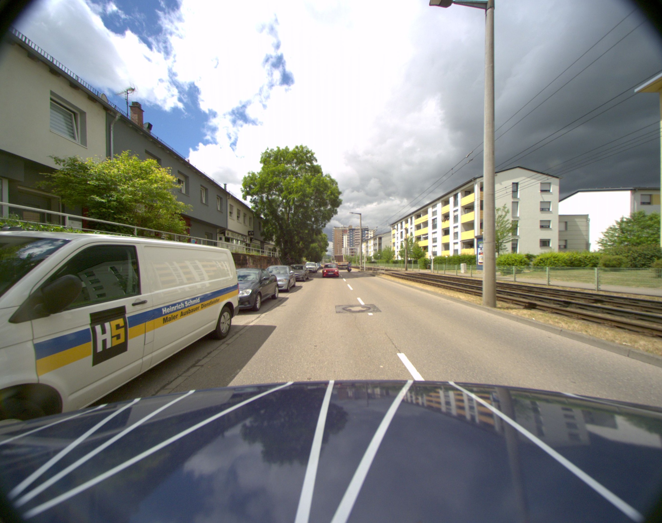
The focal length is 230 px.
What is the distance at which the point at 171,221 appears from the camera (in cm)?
730

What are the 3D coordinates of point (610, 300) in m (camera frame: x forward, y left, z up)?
(9.44, -11.28, -1.49)

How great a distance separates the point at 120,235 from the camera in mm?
6095

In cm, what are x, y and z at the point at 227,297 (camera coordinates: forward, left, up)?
(503, 226, -71)

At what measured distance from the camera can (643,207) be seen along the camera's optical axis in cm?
3040

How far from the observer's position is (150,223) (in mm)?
6938

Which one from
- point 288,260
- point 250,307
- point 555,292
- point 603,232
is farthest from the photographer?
point 603,232

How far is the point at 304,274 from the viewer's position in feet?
63.6

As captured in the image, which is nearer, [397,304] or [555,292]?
[397,304]

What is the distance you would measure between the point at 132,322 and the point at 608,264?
25995mm

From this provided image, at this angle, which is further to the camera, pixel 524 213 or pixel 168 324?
pixel 524 213

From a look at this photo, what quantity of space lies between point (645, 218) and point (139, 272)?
44.4 meters

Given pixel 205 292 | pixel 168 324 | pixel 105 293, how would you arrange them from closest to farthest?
pixel 105 293, pixel 168 324, pixel 205 292

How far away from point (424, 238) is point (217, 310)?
179ft

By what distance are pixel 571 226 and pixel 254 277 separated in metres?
47.3

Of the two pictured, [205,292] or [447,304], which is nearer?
[205,292]

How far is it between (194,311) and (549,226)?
45905mm

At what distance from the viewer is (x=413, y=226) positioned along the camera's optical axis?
58.7 m

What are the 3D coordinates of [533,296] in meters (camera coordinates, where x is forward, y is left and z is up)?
(11.14, -9.64, -1.55)

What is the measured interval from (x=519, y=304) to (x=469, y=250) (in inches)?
1179

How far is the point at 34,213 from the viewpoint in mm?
7918

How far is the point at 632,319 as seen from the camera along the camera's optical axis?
638 cm

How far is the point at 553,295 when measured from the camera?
461 inches
